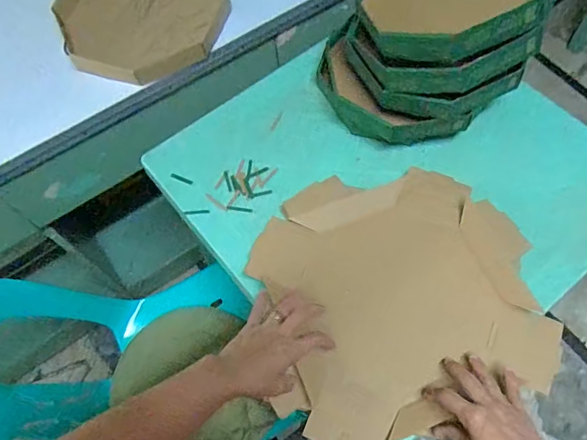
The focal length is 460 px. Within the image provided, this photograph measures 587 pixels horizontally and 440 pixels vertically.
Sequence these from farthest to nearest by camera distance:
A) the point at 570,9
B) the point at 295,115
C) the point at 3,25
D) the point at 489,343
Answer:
the point at 570,9, the point at 3,25, the point at 295,115, the point at 489,343

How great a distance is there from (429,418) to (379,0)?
1.870 feet

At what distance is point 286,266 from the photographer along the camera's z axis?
641mm

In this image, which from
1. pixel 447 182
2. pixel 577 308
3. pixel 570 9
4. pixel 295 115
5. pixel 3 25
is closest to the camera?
pixel 447 182

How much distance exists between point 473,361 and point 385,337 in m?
0.113

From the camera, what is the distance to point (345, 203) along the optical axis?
696 millimetres

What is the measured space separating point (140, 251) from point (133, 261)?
0.034m

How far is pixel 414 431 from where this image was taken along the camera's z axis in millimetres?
533

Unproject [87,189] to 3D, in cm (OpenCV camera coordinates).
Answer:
(-39.5, -5.7, 89.7)

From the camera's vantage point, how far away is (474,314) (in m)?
0.609

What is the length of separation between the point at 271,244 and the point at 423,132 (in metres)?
0.280

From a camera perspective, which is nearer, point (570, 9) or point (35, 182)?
point (35, 182)

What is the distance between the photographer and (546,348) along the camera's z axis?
0.580 m

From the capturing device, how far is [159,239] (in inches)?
52.63

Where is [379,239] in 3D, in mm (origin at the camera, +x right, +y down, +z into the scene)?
(125, 30, 669)

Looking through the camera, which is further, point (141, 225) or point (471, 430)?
point (141, 225)

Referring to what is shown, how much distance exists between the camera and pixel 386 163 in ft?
2.468

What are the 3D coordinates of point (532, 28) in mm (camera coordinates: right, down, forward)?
(304, -242, 598)

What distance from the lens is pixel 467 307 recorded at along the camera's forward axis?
0.614m

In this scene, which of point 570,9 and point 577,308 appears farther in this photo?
point 570,9

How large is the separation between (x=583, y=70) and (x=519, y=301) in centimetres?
156.1

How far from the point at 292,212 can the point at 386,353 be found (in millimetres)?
242

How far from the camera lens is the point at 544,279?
644mm
